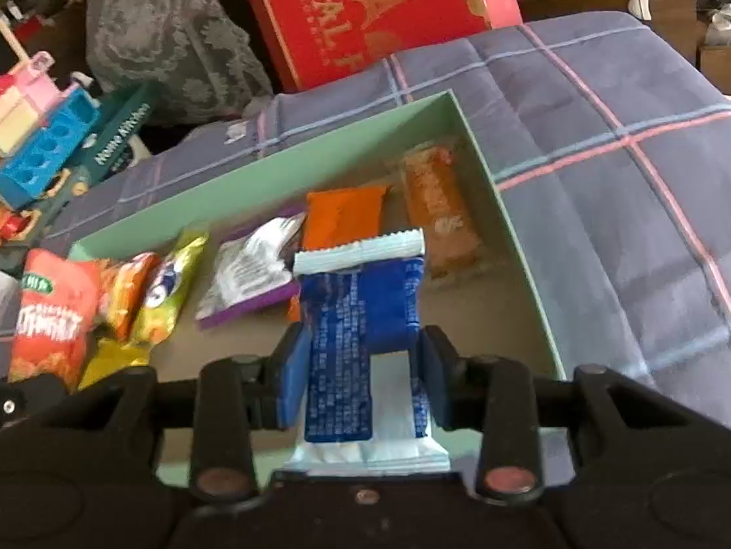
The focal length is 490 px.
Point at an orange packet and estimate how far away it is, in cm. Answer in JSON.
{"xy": [340, 215], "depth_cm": 35.6}
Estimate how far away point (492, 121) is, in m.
0.404
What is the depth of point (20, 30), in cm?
103.0
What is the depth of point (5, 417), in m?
0.154
